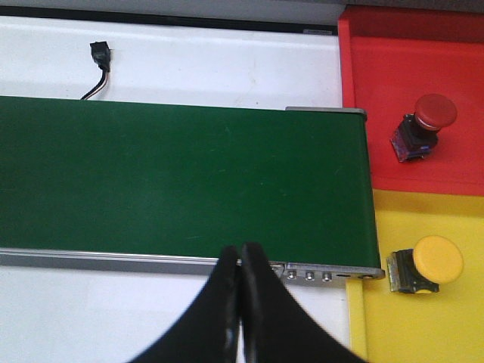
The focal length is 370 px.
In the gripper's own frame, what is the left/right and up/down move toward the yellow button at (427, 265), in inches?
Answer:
right 5.6 in / down 3.9 in
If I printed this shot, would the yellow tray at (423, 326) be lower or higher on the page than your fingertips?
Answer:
lower
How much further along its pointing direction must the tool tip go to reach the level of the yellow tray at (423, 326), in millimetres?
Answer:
175 mm
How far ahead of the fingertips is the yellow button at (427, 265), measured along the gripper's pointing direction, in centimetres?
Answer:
15.2 cm
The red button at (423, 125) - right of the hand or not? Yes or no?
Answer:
yes
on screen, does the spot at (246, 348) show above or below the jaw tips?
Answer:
below
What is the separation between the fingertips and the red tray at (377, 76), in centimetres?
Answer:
42.3 cm
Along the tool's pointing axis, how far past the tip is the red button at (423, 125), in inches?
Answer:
10.1 in
